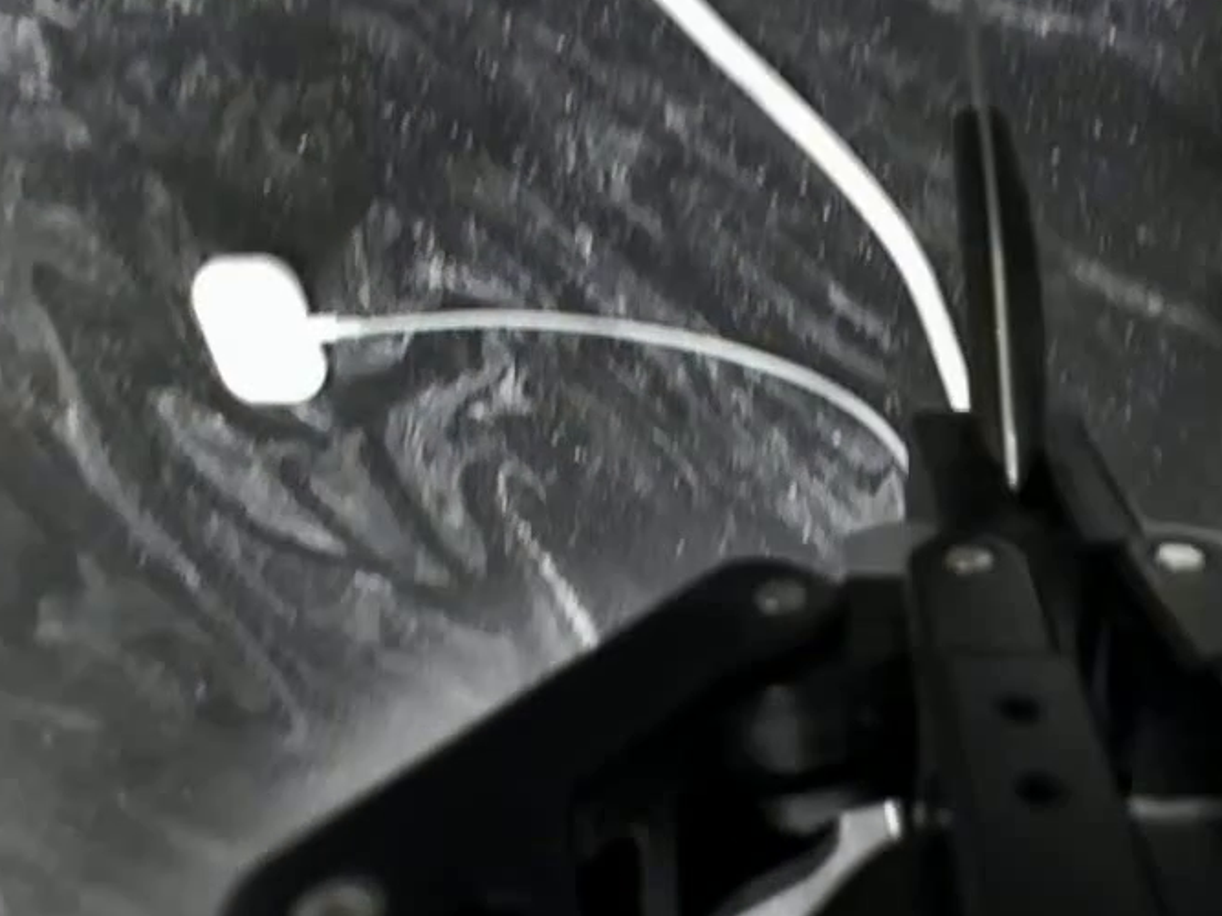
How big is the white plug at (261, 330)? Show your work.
True span ≈ 6.7 cm
Endpoints: (231, 254), (291, 404)
Apparent span = √((291 − 231)² + (404 − 254)²) = 162 px
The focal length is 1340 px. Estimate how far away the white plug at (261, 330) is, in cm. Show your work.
Depth = focal length × true span / apparent span = 1340 × 6.7 / 162 = 55.4 cm
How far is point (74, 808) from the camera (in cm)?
74.2
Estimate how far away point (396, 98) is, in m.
0.467
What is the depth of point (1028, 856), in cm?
8.2
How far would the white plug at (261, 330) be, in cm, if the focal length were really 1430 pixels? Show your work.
Depth = focal length × true span / apparent span = 1430 × 6.7 / 162 = 59.1 cm
